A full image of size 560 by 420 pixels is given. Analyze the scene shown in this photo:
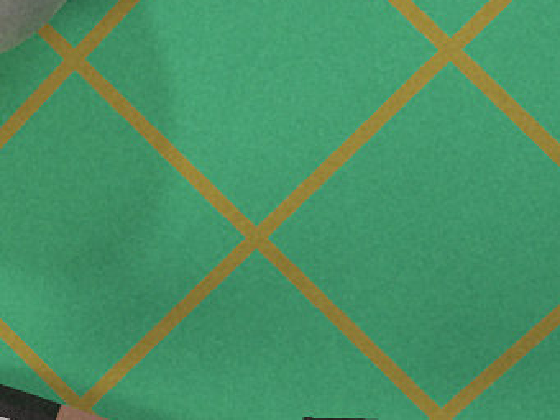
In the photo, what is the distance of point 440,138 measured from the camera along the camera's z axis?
138 mm

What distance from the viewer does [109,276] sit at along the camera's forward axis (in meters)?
0.134

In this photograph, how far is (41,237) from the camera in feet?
0.431

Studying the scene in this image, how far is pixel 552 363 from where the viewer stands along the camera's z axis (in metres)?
0.144

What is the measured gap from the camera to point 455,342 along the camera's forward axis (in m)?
0.142

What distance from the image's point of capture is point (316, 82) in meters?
0.134

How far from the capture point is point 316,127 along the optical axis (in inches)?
5.32

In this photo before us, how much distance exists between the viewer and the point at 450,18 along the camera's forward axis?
0.136 metres

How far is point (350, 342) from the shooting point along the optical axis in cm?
14.0
